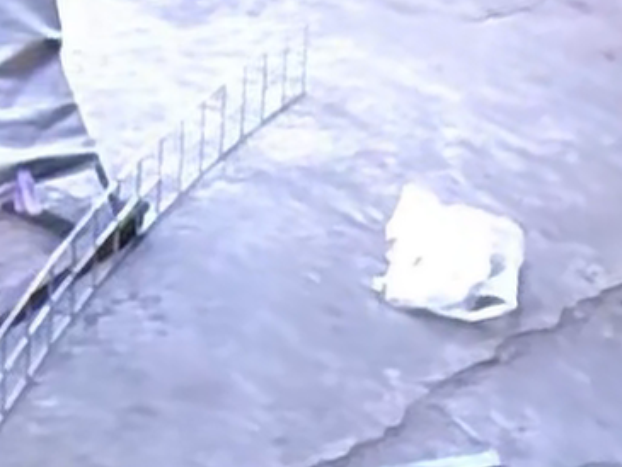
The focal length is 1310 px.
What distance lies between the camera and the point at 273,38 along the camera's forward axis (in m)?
2.080

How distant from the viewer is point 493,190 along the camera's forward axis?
1.739m

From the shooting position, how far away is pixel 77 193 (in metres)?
1.543

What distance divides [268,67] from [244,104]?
0.449 feet

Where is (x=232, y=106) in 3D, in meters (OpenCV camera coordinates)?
(-0.108, -0.177, 1.815)

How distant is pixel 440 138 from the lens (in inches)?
72.47

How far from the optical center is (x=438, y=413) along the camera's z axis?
138.2 cm

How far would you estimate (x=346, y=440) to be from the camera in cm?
131.6

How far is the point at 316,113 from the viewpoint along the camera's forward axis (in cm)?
186.4

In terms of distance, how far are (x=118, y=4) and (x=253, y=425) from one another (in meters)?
0.977

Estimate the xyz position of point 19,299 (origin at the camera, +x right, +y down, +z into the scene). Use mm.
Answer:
(-314, 70, 1424)

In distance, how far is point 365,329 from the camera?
149.6cm

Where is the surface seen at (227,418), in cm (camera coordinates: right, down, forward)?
(-8.5, 18.9, 135.5)

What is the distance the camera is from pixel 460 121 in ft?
6.160

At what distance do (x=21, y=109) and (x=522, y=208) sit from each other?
2.129ft
